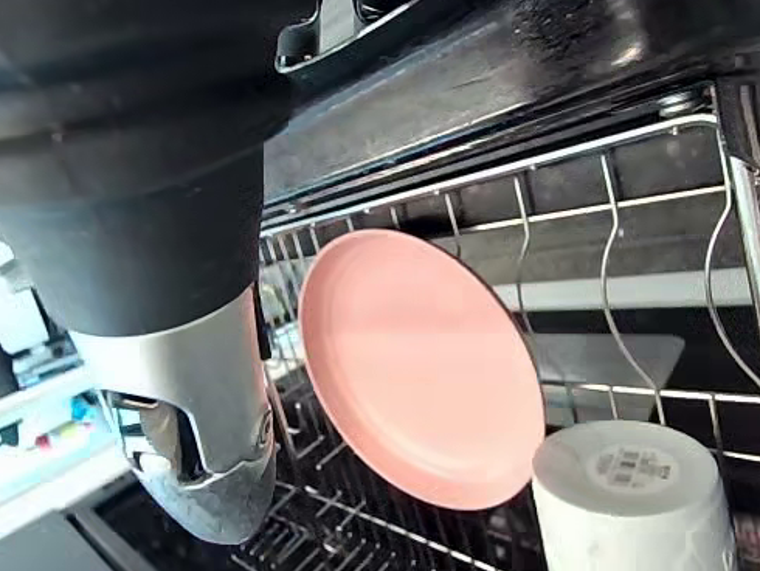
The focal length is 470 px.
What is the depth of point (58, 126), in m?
0.093
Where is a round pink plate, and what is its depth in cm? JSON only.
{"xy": [414, 366], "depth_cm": 36.3}
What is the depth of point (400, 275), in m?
0.336
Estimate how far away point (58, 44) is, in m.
0.085
